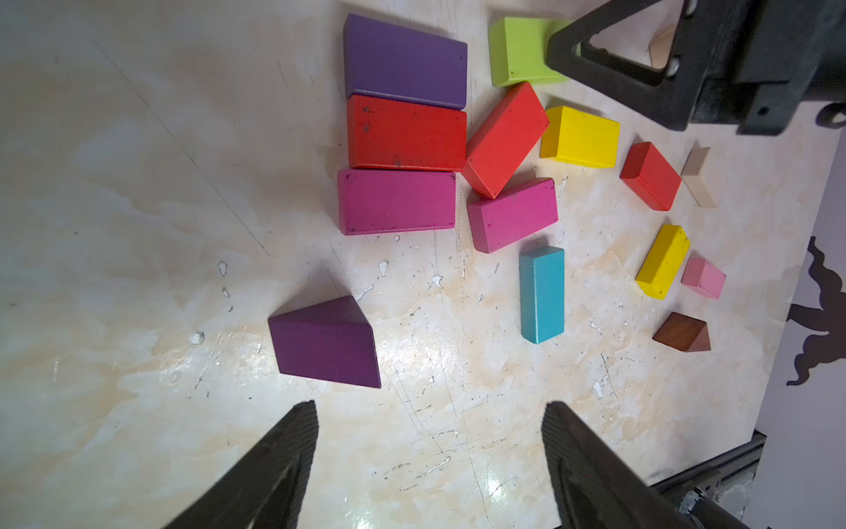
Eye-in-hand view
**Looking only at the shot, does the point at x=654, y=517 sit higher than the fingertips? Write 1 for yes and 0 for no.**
0

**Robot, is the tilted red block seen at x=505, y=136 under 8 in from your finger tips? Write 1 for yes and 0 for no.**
1

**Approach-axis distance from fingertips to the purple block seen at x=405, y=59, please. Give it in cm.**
10.1 cm

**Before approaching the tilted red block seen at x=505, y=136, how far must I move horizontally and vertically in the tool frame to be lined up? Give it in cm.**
right: 4.7 cm, up: 6.8 cm

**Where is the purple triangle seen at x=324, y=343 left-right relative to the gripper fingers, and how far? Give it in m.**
left: 0.045 m

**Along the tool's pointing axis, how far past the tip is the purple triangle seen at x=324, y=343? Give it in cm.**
3.9 cm

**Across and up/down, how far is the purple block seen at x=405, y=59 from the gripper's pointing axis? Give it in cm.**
left: 0.9 cm, up: 10.2 cm

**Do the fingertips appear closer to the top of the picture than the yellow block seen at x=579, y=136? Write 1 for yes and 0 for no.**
0

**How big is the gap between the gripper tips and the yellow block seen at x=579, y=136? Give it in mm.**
190 mm

